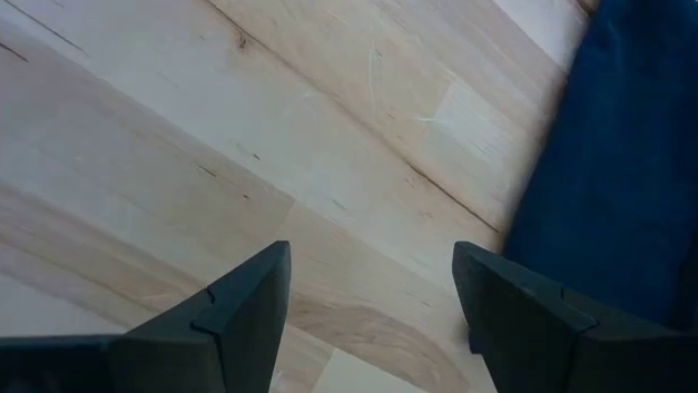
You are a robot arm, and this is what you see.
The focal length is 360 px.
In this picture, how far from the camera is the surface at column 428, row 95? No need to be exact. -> ~0.16 m
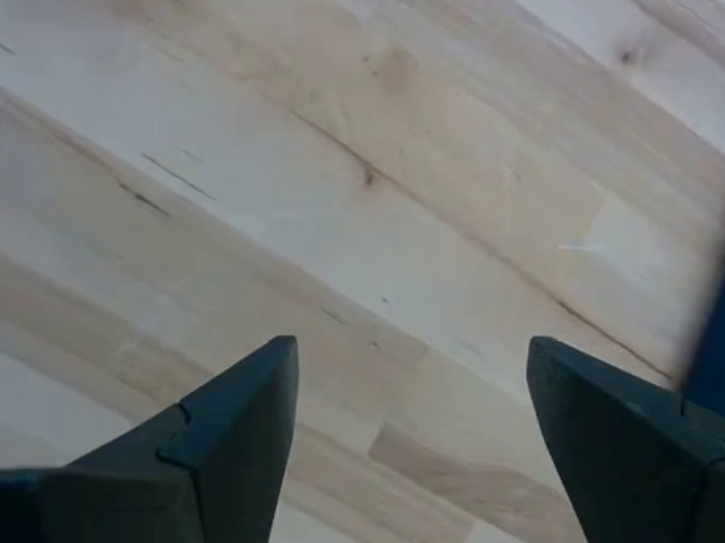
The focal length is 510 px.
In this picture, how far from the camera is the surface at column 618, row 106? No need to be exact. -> ~0.20 m
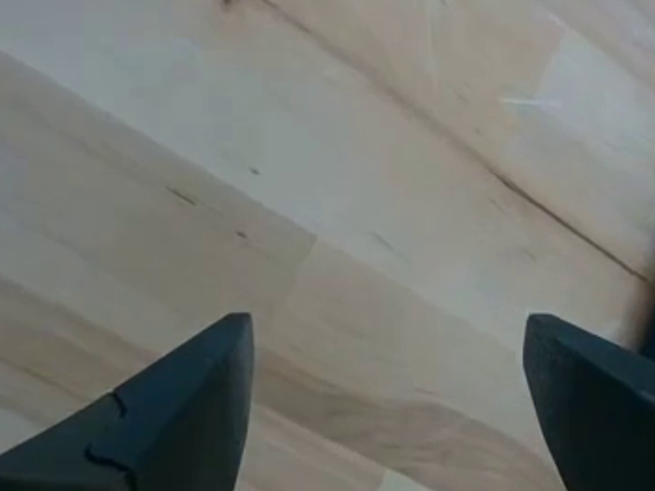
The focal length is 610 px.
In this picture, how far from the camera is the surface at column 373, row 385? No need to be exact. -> ~0.16 m
